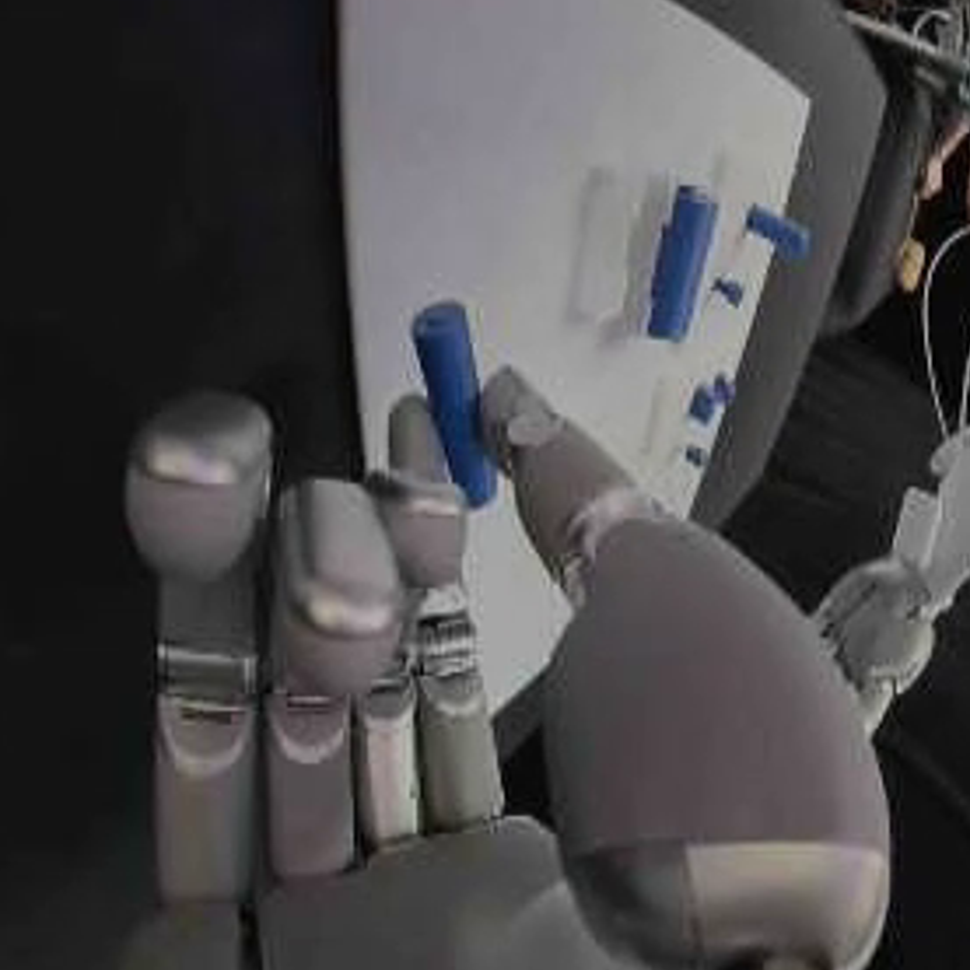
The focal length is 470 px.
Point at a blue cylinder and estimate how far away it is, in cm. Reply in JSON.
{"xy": [677, 281], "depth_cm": 20.5}
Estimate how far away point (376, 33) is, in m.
0.094
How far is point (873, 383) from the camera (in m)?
1.979
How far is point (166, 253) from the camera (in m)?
0.093
